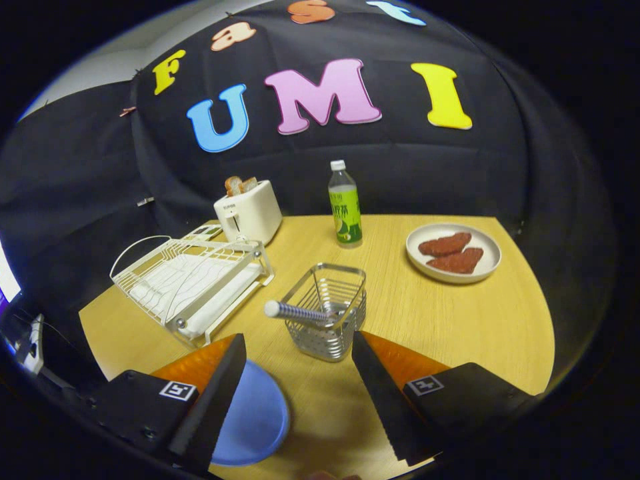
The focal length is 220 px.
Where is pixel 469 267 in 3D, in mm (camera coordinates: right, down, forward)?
(271, 51, 324)

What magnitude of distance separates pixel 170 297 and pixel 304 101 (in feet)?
2.466

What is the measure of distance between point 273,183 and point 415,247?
1.834 ft

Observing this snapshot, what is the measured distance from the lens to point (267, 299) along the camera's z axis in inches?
14.61

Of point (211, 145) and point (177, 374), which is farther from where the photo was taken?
point (211, 145)

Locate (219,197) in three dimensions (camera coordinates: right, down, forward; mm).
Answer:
(-434, -217, 863)

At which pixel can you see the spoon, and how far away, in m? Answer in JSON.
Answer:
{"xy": [294, 312], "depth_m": 0.175}

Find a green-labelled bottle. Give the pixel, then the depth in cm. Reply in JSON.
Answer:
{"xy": [345, 207], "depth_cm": 44.2}

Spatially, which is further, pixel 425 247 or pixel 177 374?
pixel 425 247

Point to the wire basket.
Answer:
(328, 310)

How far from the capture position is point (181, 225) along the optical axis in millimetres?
1014

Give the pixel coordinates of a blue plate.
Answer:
[257, 417]

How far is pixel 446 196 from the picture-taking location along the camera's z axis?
2.054 ft

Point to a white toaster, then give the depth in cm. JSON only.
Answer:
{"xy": [249, 211], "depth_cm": 51.4}

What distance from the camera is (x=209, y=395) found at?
0.059m

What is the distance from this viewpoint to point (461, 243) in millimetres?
392

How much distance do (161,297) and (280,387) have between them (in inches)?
15.27

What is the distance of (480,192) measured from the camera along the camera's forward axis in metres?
0.580

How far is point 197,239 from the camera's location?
0.704 meters

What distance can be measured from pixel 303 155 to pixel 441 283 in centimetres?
59.8

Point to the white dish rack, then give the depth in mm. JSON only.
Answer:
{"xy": [194, 280], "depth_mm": 457}

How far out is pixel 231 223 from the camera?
0.520 m

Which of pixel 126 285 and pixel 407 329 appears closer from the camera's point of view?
pixel 407 329
